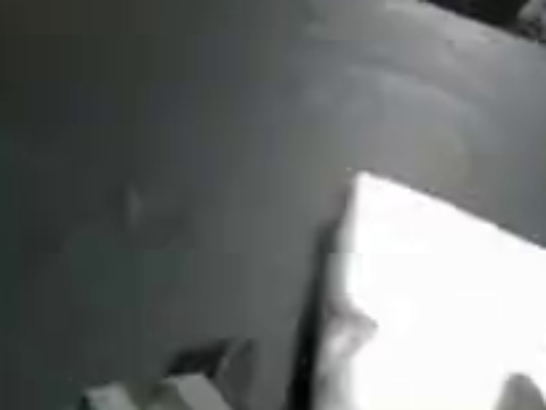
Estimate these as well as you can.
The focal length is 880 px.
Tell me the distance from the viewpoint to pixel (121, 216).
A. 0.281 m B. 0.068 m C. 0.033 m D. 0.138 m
A. 0.281 m
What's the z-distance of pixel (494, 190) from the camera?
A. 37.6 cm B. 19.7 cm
A. 37.6 cm
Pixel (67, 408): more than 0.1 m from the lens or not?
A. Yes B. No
A. Yes
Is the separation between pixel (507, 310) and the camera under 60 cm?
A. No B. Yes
B. Yes
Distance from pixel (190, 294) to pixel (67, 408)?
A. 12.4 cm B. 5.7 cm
B. 5.7 cm
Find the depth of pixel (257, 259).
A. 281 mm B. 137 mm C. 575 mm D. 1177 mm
A. 281 mm
